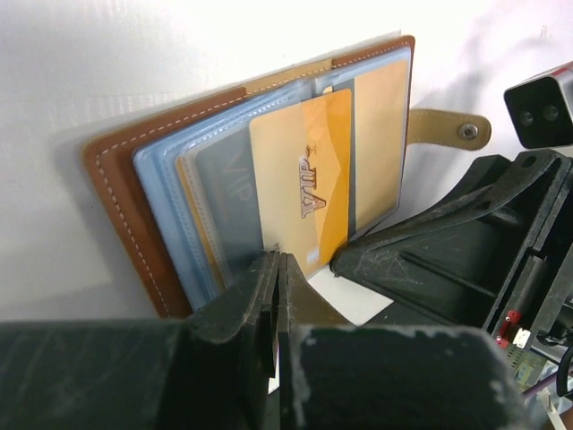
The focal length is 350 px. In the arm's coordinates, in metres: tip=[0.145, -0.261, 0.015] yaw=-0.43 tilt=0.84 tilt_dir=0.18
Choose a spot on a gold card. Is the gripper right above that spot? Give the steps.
Gold card: at (299, 141)
Going straight down, the gripper lands at: (266, 243)
Error right in the image ≈ 0.008 m
Error up in the image ≈ 0.047 m
Image right, in the arm's axes = (cos(yaw), sin(yaw)) = (cos(-0.43), sin(-0.43)) = (0.909, -0.417)
Image up, in the arm's axes = (-sin(yaw), cos(yaw)) = (0.417, 0.909)
Move = error right * image right + error up * image up = 0.008 * (0.909, -0.417) + 0.047 * (0.417, 0.909) = (0.027, 0.039) m
Goal = tip + move = (0.145, -0.261) + (0.027, 0.039) = (0.172, -0.222) m
Length of the move = sqrt(0.027^2 + 0.039^2) = 0.047 m
Lined up (within 0.02 m)? 0.047 >= 0.02, so no
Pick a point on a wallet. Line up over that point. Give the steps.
Wallet: at (283, 160)
Going straight down, the gripper lands at: (266, 243)
Error right in the image ≈ 0.001 m
Error up in the image ≈ 0.040 m
Image right, in the arm's axes = (cos(yaw), sin(yaw)) = (cos(-0.43), sin(-0.43)) = (0.909, -0.417)
Image up, in the arm's axes = (-sin(yaw), cos(yaw)) = (0.417, 0.909)
Move = error right * image right + error up * image up = 0.001 * (0.909, -0.417) + 0.040 * (0.417, 0.909) = (0.018, 0.036) m
Goal = tip + move = (0.145, -0.261) + (0.018, 0.036) = (0.163, -0.225) m
Length of the move = sqrt(0.018^2 + 0.036^2) = 0.040 m
Lined up before the move (within 0.02 m)? 0.040 >= 0.02, so no
